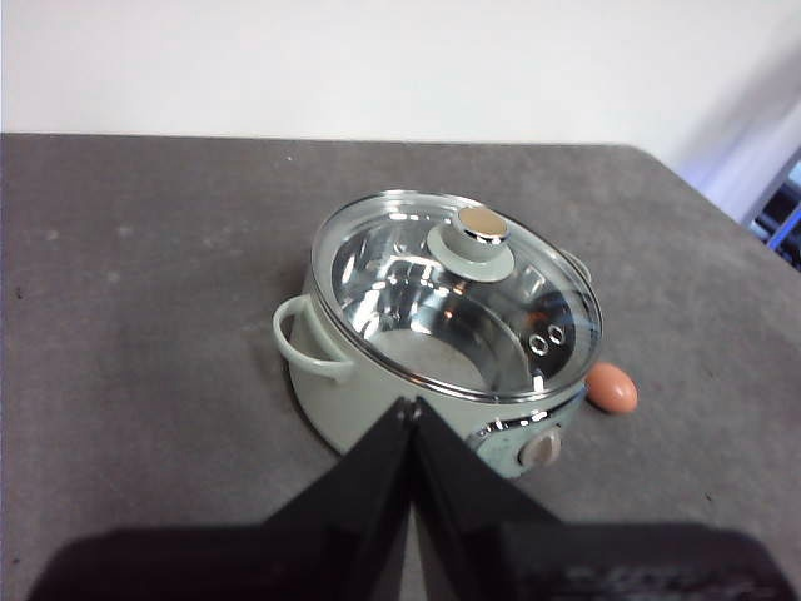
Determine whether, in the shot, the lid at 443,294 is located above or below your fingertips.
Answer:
above
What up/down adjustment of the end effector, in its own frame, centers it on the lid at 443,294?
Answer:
down by 4.5 in
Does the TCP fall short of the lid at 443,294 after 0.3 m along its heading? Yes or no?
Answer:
yes
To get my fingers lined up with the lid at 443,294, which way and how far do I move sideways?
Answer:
right by 1.3 in
